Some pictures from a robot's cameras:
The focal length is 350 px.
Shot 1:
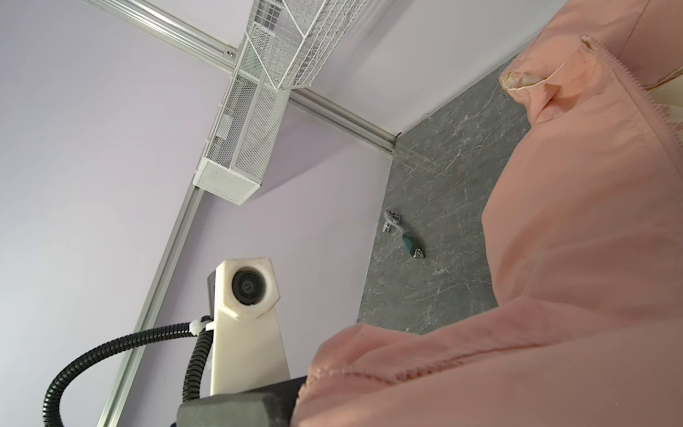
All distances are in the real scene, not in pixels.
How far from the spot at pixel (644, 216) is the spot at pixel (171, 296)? 24.7 inches
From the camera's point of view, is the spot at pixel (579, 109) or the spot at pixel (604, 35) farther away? The spot at pixel (604, 35)
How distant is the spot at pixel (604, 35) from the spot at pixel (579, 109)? 5.8 inches
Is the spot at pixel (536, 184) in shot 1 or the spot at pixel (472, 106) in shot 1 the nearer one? The spot at pixel (536, 184) in shot 1
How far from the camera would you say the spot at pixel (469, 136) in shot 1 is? 24.4 inches
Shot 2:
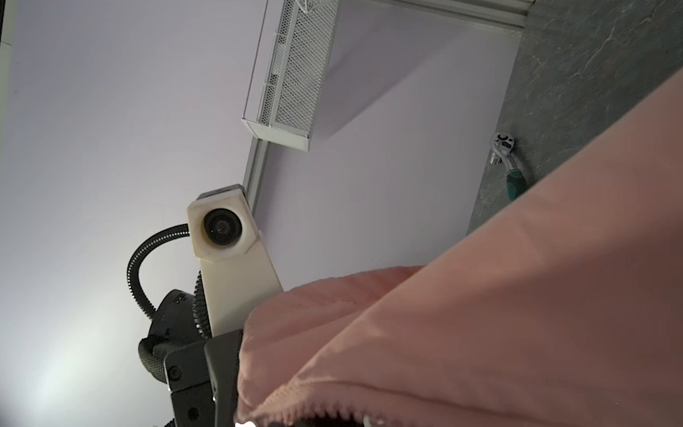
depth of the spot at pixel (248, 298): 7.7 inches
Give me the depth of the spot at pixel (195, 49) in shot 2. 24.9 inches
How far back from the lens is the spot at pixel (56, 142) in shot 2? 24.7 inches
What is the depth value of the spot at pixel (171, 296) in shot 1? 23.7 inches
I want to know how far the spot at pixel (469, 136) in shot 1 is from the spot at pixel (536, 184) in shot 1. 9.9 inches
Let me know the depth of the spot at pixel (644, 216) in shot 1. 11.6 inches
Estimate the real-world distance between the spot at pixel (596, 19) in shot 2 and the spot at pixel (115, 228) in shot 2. 30.2 inches
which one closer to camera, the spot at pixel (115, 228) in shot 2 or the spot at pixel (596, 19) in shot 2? The spot at pixel (596, 19) in shot 2
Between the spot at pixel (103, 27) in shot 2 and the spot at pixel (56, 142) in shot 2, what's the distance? 8.9 inches
